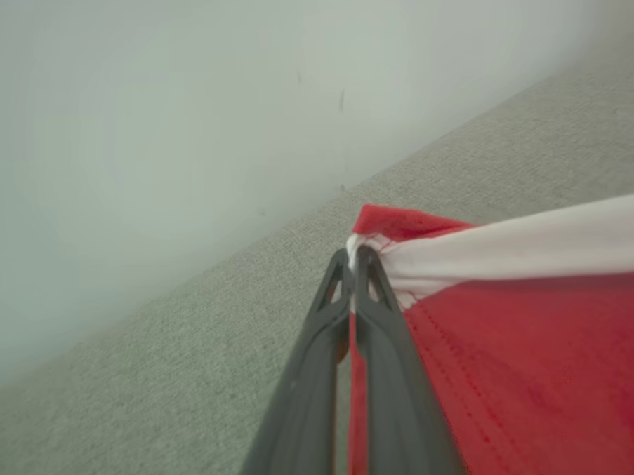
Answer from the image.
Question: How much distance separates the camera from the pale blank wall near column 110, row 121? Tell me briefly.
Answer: Looks like 29.8 cm.

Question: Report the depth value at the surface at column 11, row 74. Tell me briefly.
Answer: I'd estimate 26.1 cm.

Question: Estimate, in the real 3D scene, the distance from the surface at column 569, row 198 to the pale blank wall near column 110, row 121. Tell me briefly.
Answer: About 33.7 cm, straight-line.

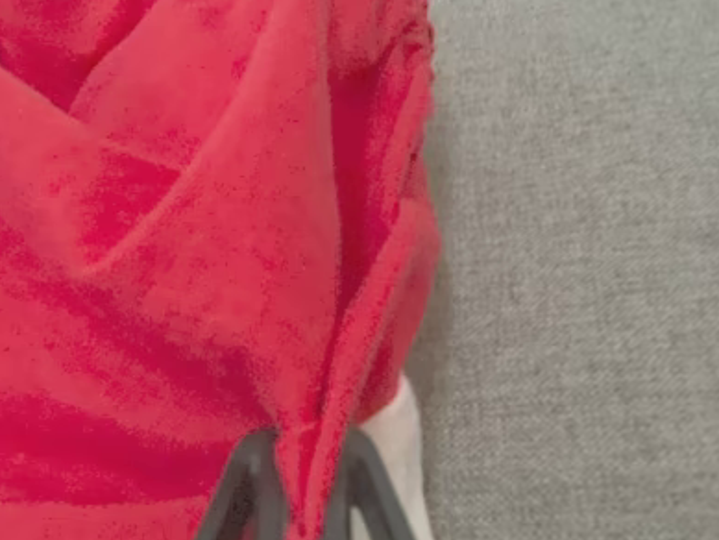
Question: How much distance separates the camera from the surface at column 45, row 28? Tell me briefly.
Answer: Looks like 20.9 cm.

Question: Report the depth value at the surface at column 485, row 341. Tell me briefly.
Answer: I'd estimate 15.0 cm.

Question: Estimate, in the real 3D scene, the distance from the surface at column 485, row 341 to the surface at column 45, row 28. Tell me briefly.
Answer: About 12.4 cm, straight-line.

